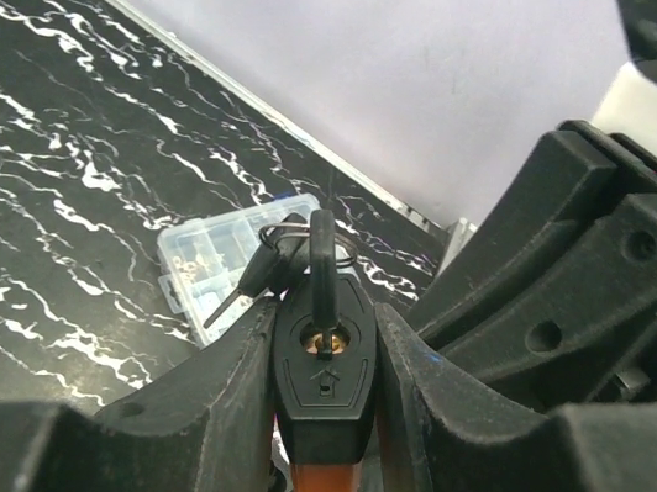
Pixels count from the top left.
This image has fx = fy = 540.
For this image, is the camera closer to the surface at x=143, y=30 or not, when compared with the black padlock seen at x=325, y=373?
No
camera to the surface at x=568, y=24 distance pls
0.564 m, roughly.
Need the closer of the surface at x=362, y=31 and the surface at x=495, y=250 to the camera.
Looks like the surface at x=495, y=250.
